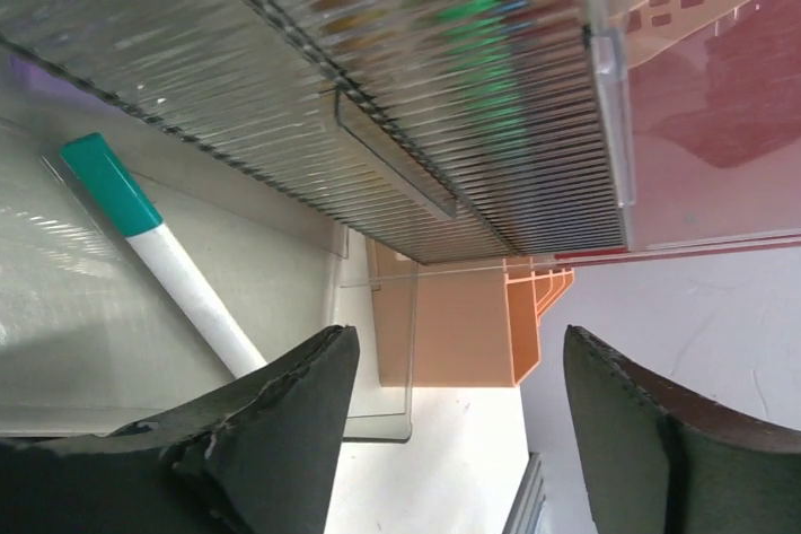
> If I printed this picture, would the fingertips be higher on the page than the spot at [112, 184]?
No
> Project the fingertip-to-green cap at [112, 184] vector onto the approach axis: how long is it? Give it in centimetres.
Approx. 3.0 cm
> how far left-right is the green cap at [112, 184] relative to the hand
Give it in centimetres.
Left: 10.2 cm
